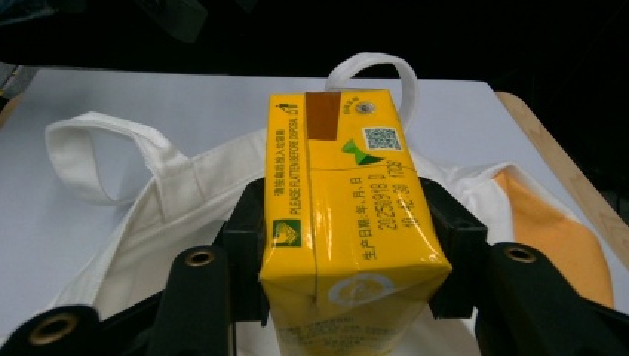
What's the camera depth reading for point (355, 236) (millimeters)? Reply in plain English.
The distance from the camera to point (355, 236) is 69 millimeters.
Measure the straight-line distance from point (86, 177) to the carton at pixel (349, 223). Answer in millimeters. Reply in plain English.
Measured in 3D, the distance from point (86, 177) to the carton at pixel (349, 223) is 197 millimeters.
Determine whether the carton at pixel (349, 223) is positioned at a distance of less than 29 millimeters from the camera. Answer yes or no.
No.
how far is point (355, 236) from point (376, 147) in real life
Answer in millimeters. Reply in plain English.
The straight-line distance between point (376, 147) and point (355, 236) is 29 millimeters.
What depth does the camera see point (141, 147) at (millimeters)? Reply in plain English.
The range from the camera to point (141, 147) is 156 millimeters.
Tell me the distance between the camera and point (380, 58). Answer in millimeters. Reply in plain English.
Measured from the camera, point (380, 58) is 227 millimeters away.
Check whether the distance from the camera to point (104, 183) exceeds 550 millimeters. Answer yes or no.
No.
Tell me if point (86, 177) is farther away than point (459, 162). Answer yes or no.
No.
